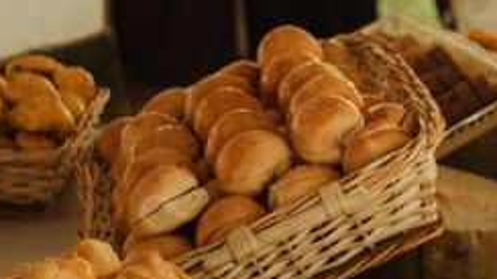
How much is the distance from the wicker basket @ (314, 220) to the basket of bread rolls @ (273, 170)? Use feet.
Roughly 0.2 feet.
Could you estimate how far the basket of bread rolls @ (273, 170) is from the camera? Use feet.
Roughly 6.0 feet.
